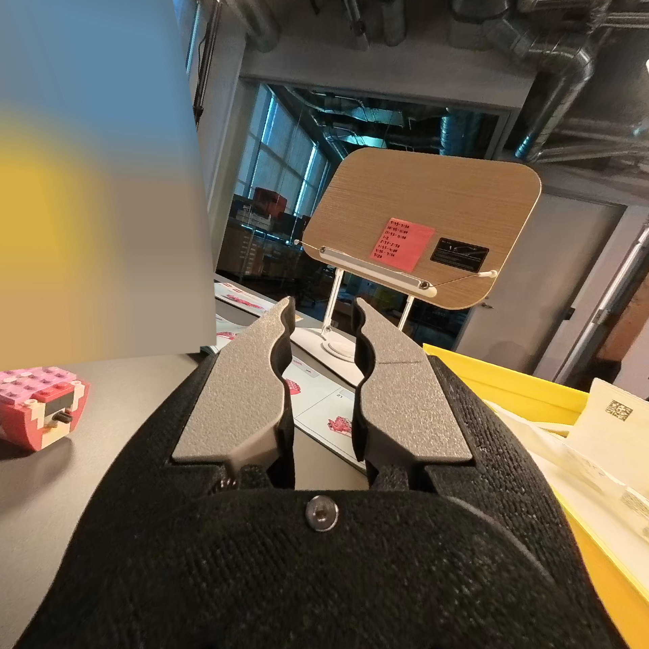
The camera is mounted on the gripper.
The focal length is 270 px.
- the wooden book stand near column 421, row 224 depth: 0.44 m.
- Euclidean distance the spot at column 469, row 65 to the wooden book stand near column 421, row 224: 2.94 m.
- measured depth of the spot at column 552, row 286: 3.35 m.
